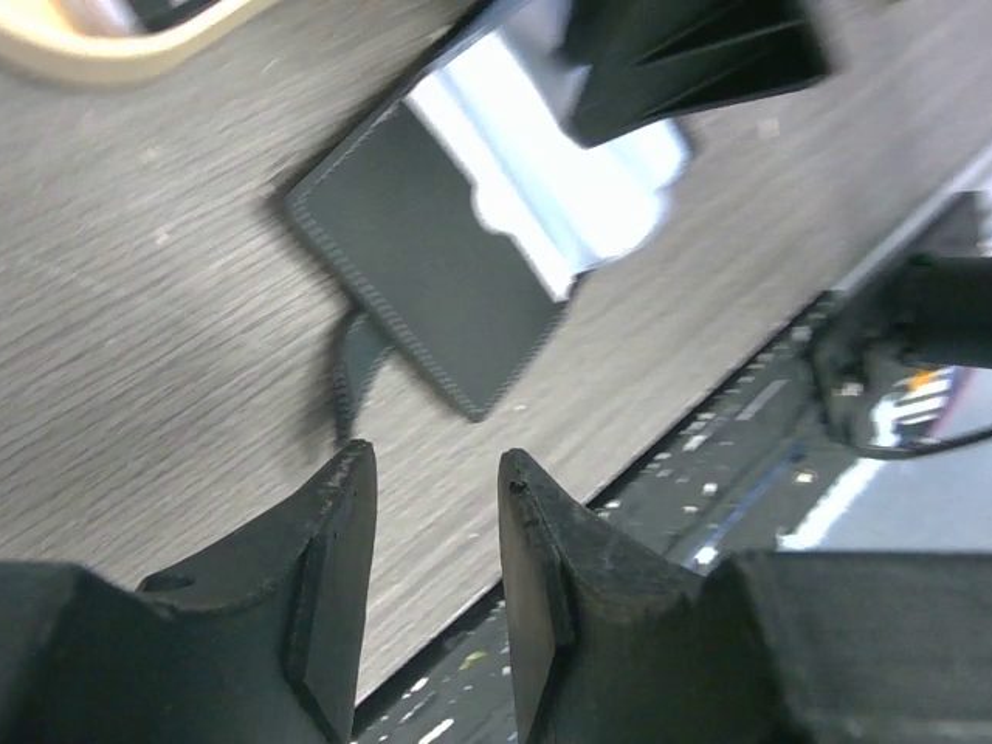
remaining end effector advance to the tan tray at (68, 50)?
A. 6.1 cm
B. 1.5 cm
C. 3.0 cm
A.
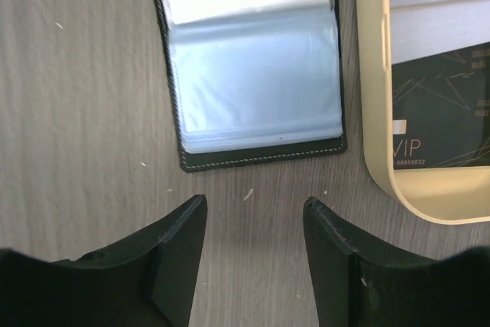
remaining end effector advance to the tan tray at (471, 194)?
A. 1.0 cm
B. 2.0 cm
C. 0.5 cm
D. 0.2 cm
B.
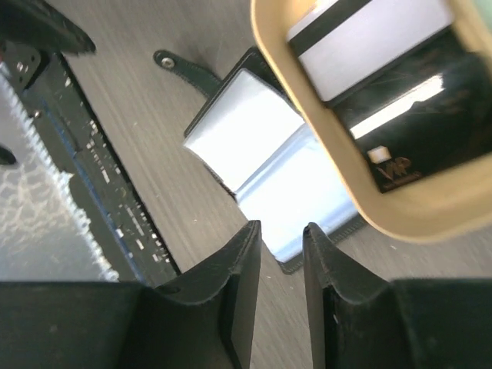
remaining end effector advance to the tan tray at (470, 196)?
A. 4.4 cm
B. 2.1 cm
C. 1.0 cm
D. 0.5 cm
A.
